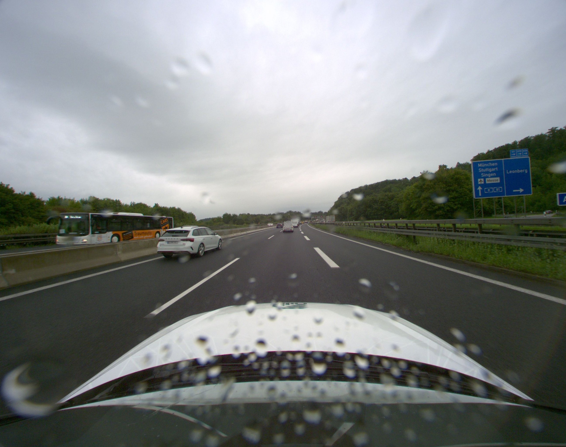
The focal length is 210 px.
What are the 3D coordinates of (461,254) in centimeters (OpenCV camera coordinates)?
(671, 122, 817)

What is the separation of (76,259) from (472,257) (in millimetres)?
13900

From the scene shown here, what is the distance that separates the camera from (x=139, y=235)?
2203 cm

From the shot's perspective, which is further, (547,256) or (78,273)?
(78,273)

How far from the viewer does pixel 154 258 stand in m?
8.56

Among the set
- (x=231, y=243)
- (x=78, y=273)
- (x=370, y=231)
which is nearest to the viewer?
(x=78, y=273)

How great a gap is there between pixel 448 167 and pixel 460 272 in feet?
170

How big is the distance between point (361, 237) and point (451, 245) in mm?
10752

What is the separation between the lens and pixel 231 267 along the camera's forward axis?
24.7 feet

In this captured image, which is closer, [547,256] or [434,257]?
[547,256]

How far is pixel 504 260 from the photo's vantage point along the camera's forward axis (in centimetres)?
662

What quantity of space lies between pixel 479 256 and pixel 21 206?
201 ft

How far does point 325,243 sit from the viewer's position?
15.2 metres

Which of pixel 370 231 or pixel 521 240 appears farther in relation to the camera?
pixel 370 231

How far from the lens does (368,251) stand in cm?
1093

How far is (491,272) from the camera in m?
6.12

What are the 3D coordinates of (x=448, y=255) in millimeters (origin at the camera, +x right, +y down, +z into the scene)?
(6650, 1354, 8739)

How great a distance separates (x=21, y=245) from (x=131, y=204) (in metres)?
62.9

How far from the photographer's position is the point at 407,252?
10.5m

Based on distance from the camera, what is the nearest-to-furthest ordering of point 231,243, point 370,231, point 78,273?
point 78,273 < point 231,243 < point 370,231

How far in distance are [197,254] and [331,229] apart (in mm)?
28472

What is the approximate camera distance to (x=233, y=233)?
26.5 metres

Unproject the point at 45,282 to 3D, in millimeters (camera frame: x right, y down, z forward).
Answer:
(-6777, 1676, 5957)
